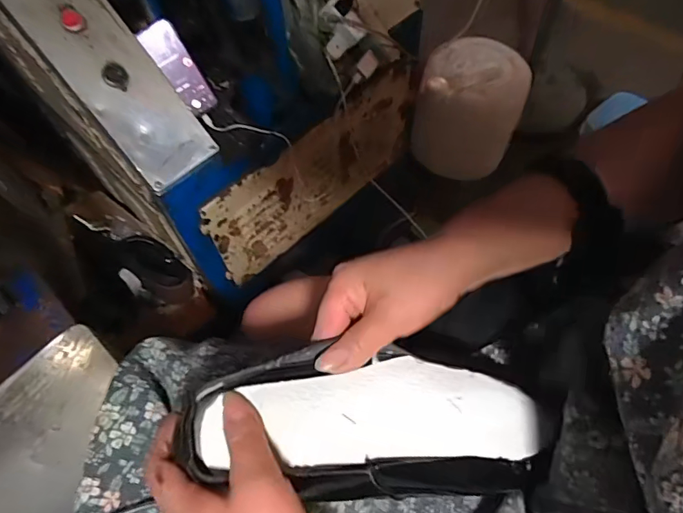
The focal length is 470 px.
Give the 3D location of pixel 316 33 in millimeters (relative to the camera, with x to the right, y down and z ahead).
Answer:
(-47, -424, 897)

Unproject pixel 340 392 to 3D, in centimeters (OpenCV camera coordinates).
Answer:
(-0.1, 9.1, 31.6)

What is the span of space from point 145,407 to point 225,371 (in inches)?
3.39

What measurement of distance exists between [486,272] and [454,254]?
1.11 inches

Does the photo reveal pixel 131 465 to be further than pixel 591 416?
Yes

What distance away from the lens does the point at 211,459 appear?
0.924 ft

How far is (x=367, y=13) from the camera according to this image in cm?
86.7

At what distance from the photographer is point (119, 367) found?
45.8 centimetres

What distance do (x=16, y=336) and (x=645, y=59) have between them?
2031 mm

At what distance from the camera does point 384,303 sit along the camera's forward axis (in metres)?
0.309

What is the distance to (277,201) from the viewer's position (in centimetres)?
96.8

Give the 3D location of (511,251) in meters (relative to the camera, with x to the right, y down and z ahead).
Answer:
(0.118, -0.003, 0.331)

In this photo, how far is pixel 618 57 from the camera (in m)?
1.711

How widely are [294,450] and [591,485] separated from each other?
0.182 meters

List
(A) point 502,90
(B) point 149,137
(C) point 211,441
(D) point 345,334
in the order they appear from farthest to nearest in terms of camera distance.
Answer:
1. (A) point 502,90
2. (B) point 149,137
3. (D) point 345,334
4. (C) point 211,441

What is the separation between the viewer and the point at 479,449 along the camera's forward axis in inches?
12.22

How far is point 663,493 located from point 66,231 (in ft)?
3.711

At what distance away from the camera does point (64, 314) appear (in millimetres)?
587

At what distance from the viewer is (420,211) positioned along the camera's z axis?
4.858 ft

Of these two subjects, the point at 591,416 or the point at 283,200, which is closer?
the point at 591,416

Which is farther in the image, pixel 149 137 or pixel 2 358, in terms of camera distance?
pixel 149 137

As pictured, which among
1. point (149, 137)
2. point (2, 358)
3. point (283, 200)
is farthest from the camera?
point (283, 200)

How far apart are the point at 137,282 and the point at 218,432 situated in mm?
713
